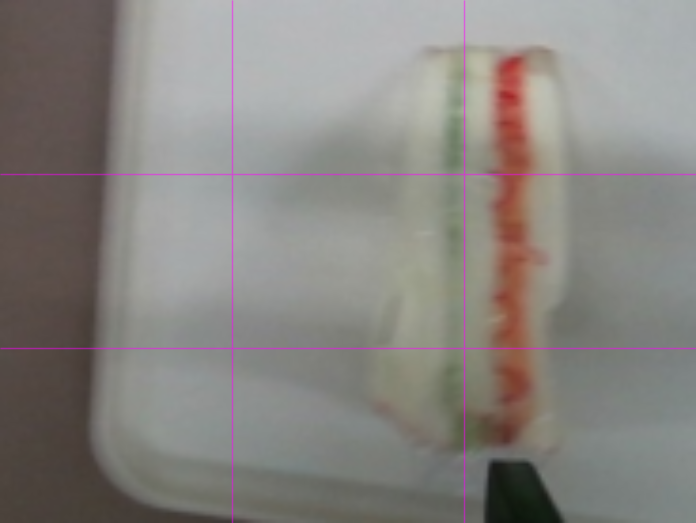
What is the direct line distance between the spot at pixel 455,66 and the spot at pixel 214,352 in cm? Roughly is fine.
15cm
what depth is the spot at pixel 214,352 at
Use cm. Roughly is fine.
38cm
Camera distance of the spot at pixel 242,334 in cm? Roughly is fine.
37cm
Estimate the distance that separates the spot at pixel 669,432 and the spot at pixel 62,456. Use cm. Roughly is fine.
25cm
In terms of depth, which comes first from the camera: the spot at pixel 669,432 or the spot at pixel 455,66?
the spot at pixel 455,66
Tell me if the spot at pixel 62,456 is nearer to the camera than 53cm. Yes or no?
yes
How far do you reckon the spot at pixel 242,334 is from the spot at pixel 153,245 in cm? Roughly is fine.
5cm
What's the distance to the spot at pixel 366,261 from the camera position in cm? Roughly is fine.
36cm
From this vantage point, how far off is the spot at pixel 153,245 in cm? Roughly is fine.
36cm
